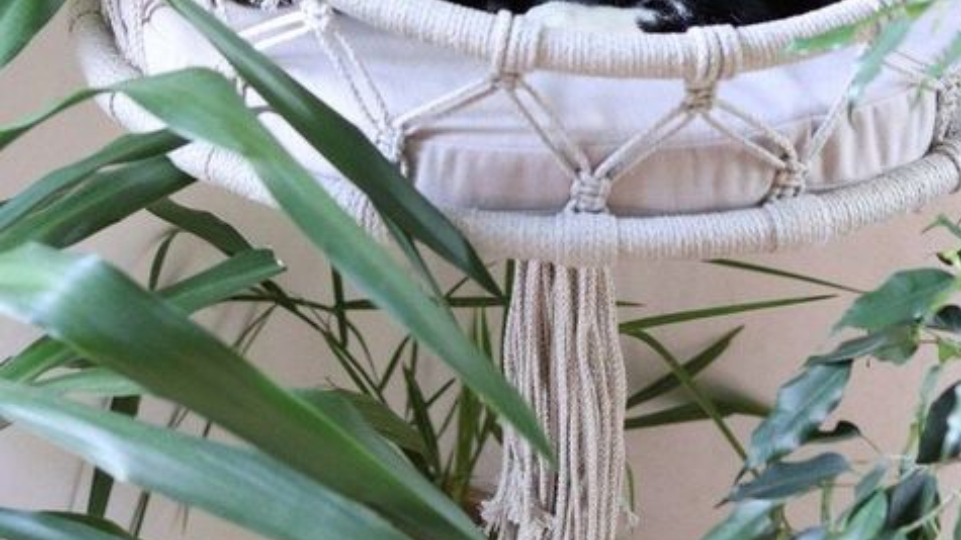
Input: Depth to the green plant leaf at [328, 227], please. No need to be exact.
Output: That's 121 centimetres.
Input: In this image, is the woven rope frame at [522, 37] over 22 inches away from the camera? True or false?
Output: True.
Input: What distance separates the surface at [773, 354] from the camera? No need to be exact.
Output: I'd say 199 centimetres.
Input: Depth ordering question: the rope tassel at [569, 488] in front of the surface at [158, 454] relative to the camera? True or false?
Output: False.
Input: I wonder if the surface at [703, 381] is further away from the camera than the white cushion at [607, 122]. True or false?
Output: True.
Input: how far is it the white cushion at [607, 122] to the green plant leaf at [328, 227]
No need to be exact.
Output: Best guess: 20 centimetres.
